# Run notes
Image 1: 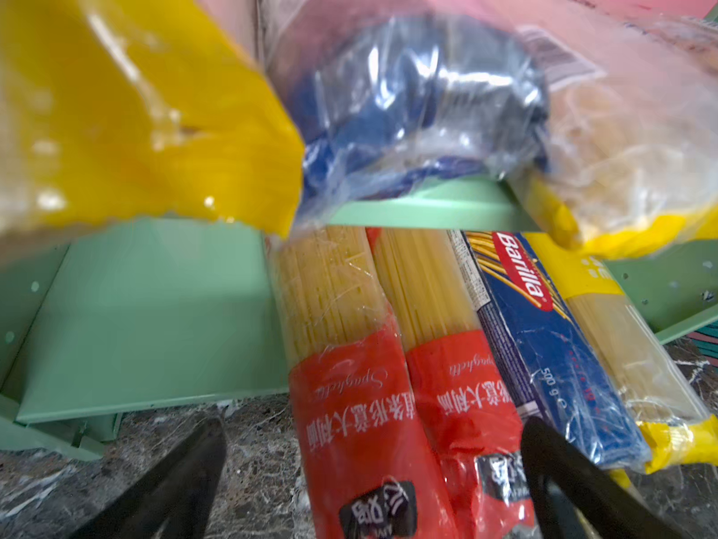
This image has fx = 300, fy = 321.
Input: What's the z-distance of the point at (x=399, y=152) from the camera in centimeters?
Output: 6.5
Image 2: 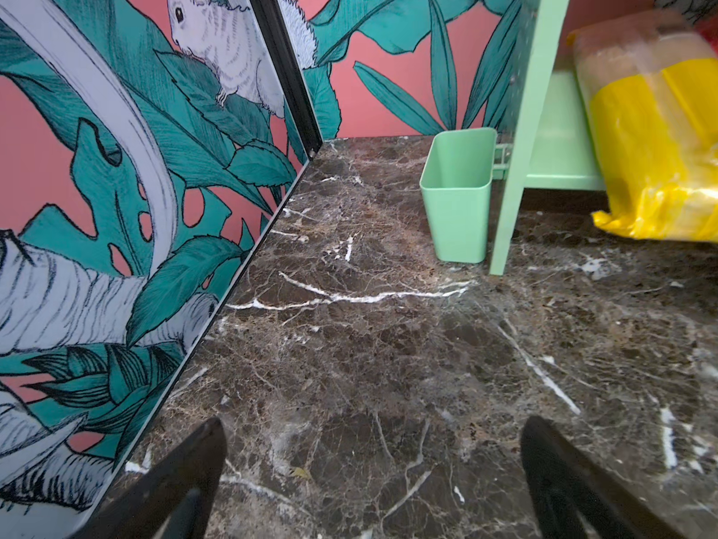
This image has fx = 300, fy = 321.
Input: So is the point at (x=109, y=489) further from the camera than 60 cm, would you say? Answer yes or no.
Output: No
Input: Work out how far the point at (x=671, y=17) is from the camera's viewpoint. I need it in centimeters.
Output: 23.6
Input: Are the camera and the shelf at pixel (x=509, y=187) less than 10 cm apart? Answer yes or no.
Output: No
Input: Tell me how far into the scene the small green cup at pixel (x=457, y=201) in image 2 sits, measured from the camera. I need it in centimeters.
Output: 25.8
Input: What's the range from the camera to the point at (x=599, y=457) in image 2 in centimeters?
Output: 21.1
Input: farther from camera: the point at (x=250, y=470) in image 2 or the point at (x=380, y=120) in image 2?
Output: point at (x=380, y=120) in image 2
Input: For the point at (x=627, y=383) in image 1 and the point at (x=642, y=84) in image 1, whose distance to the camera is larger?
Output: point at (x=627, y=383) in image 1
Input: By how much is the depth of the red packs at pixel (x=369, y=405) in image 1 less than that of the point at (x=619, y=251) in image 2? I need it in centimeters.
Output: 14.2
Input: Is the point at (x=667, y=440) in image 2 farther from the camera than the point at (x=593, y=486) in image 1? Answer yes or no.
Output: Yes
